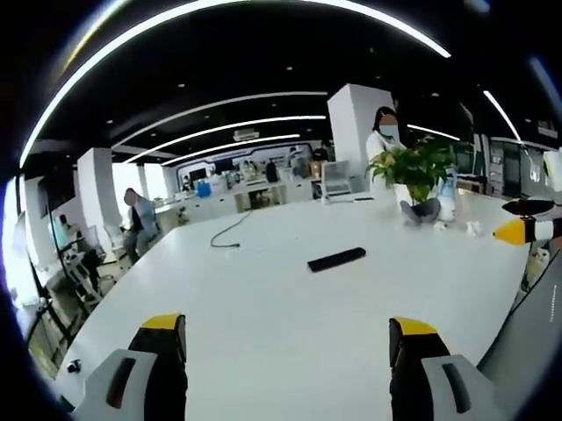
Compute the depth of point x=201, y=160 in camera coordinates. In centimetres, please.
465.8 centimetres.
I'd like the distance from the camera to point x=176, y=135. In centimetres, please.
391.9 centimetres.
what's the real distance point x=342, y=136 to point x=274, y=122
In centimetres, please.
229.3 centimetres.
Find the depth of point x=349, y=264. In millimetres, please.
421 millimetres.
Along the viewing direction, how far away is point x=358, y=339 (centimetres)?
21.6 centimetres.
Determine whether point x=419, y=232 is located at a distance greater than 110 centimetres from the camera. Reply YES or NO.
NO.
